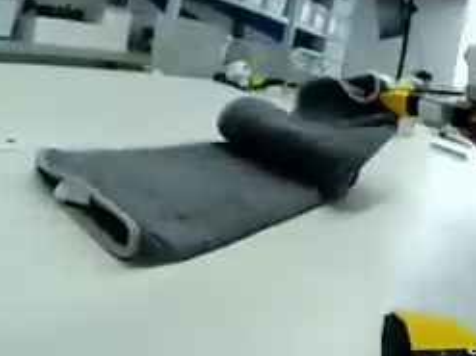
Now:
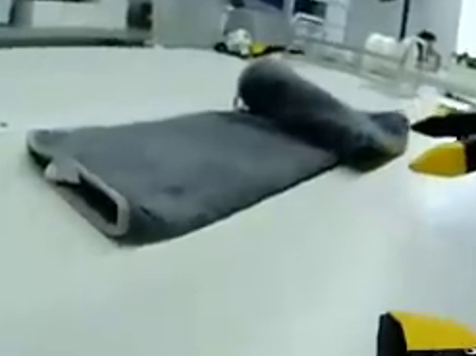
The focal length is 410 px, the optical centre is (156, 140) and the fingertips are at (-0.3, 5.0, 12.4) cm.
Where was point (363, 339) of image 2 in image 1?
out of view
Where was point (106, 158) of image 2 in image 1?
[117, 182]
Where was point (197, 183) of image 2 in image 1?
[202, 212]
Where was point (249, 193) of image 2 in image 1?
[250, 223]
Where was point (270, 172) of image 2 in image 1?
[269, 204]
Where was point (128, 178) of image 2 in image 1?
[138, 202]
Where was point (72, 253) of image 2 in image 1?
[77, 270]
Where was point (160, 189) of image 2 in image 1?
[169, 216]
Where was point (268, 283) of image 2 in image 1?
[265, 309]
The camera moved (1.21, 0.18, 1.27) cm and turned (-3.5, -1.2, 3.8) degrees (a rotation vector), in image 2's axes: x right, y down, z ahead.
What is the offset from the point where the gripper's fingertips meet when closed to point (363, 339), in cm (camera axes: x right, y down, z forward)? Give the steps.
Same point in image 1: out of view, so can't triangulate
Estimated depth ≈ 15.9 cm
Right of the camera ≈ 9.8 cm
Down from the camera ≈ 9.4 cm
From the fingertips = (right, down, depth) - fingertips = (9.8, 9.4, 15.9) - (-0.3, 5.0, 12.4) = (10.1, 4.4, 3.5) cm
Is that point where the fingertips would close? no
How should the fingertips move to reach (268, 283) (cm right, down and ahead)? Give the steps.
Same point in image 1: (265, 309)
Lens distortion: too large to triangulate
Estimated depth ≈ 20.3 cm
Right of the camera ≈ 6.0 cm
Down from the camera ≈ 7.6 cm
From the fingertips = (right, down, depth) - fingertips = (6.0, 7.6, 20.3) - (-0.3, 5.0, 12.4) = (6.3, 2.6, 7.9) cm
Is that point where the fingertips would close? no
